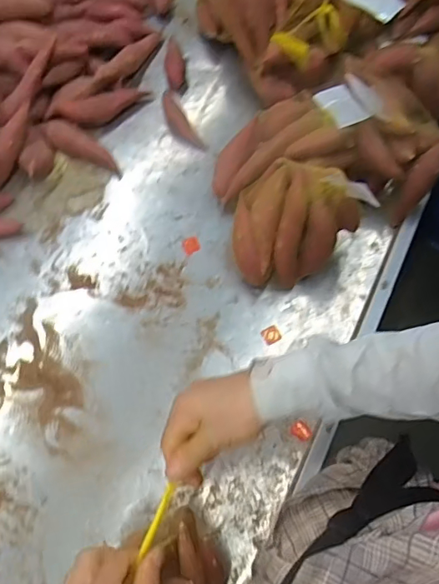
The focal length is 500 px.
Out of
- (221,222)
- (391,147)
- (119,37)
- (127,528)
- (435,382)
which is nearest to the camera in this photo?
(435,382)

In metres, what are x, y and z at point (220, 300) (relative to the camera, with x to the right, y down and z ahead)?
(0.002, 0.011, 0.671)

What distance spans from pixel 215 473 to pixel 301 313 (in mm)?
231

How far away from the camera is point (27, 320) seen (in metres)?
0.671

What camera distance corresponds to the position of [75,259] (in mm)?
701

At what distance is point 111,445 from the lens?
61.1cm

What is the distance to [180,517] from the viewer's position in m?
0.508

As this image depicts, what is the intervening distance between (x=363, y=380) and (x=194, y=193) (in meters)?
0.437

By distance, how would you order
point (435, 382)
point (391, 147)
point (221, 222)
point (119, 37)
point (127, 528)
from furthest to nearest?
point (119, 37), point (221, 222), point (391, 147), point (127, 528), point (435, 382)

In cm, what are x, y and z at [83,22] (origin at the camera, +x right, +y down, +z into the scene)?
(-20.8, -41.4, 78.7)

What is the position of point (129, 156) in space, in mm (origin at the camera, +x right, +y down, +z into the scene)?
(-133, -202, 756)

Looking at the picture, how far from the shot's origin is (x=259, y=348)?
2.120 feet

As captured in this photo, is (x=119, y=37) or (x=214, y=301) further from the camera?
(x=119, y=37)

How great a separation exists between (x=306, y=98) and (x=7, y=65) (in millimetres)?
432

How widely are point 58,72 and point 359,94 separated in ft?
1.406

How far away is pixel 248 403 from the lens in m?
0.401

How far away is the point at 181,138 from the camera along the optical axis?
76.0 centimetres

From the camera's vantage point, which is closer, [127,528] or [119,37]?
[127,528]

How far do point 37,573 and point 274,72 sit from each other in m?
0.718

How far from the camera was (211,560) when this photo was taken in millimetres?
506

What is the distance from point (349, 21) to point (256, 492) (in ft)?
2.120

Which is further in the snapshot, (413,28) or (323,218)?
(413,28)

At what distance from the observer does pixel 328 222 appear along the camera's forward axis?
592mm
